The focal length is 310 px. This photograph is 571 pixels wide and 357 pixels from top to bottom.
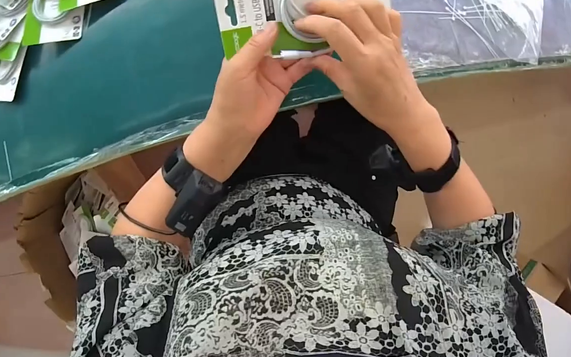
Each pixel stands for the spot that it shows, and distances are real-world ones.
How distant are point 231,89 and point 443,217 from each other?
268mm

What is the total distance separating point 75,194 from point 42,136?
0.724 m

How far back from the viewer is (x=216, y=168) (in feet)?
0.982

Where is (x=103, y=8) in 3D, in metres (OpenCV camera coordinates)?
(-0.258, -0.249, 0.334)

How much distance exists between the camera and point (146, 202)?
31.1 centimetres

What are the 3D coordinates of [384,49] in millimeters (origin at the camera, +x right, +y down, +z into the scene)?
(86, -110, 236)

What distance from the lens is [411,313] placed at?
0.203 meters

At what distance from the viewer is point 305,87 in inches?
14.70

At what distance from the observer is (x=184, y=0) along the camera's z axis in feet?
1.125

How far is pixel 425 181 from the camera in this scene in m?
0.307

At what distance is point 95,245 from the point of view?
11.25 inches

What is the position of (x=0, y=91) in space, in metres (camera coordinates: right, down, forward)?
(-0.468, -0.147, 0.325)

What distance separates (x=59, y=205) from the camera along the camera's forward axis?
0.908 m

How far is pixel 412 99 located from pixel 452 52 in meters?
0.187

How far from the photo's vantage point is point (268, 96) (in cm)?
30.0

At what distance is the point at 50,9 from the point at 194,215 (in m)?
0.397

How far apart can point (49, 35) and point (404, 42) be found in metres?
0.507
